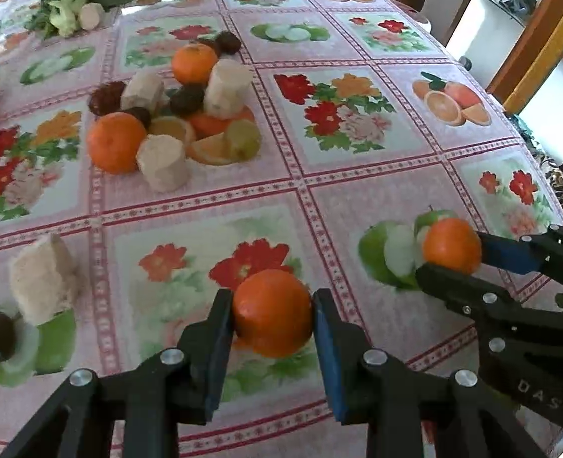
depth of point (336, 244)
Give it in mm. Depth: 168 millimeters.
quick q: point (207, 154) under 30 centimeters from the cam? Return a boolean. True
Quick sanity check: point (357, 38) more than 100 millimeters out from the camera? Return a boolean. True
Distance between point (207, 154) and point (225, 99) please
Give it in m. Best guess: 0.037 meters.
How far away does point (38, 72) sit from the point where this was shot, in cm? It's 19.6 centimeters away.
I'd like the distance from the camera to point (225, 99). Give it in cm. Estimated at 17.9 centimeters.
